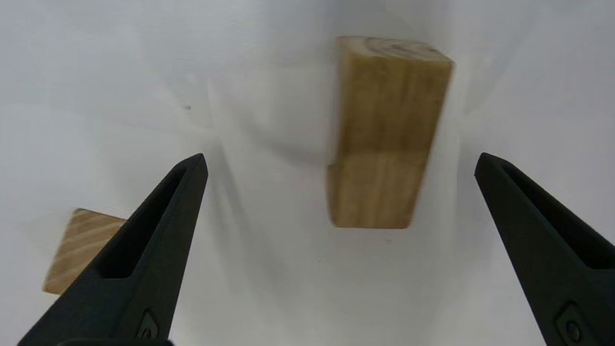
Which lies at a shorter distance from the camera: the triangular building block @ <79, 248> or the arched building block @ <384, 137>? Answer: It's the arched building block.
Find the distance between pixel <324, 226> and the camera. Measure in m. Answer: That's 0.168 metres.
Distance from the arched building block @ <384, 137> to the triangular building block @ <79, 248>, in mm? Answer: I get 141 millimetres.
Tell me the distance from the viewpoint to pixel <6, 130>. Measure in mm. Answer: Looks like 140 millimetres.
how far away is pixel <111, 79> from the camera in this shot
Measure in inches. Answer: That's 5.1 inches.
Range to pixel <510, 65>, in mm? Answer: The depth is 130 millimetres.
